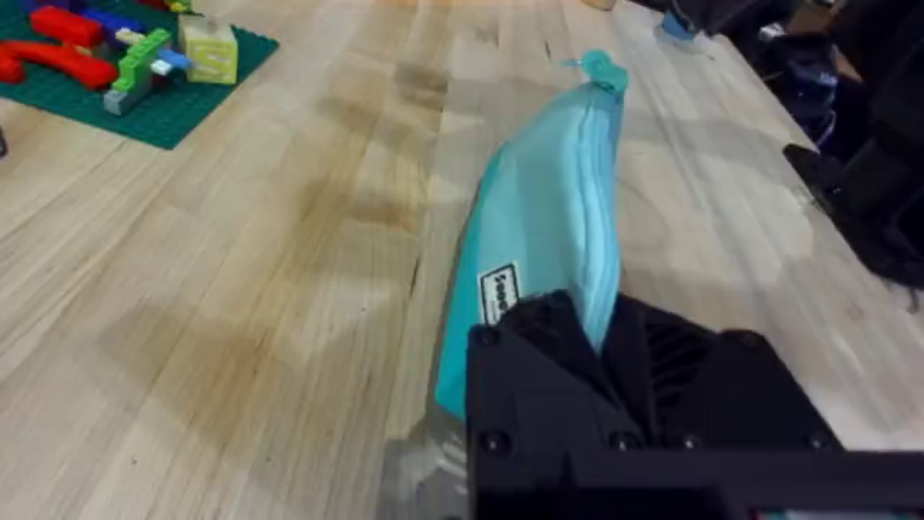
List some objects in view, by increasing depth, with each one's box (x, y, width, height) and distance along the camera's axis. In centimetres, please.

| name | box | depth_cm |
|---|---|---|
| red plastic toy piece | [0, 40, 118, 50] | 29.6 |
| red plastic toy piece | [29, 6, 75, 42] | 30.7 |
| green toy brick | [0, 0, 279, 149] | 31.0 |
| blue toy brick | [157, 49, 35, 22] | 31.0 |
| blue toy brick | [78, 7, 68, 31] | 31.9 |
| yellow toy block | [179, 14, 59, 70] | 32.4 |

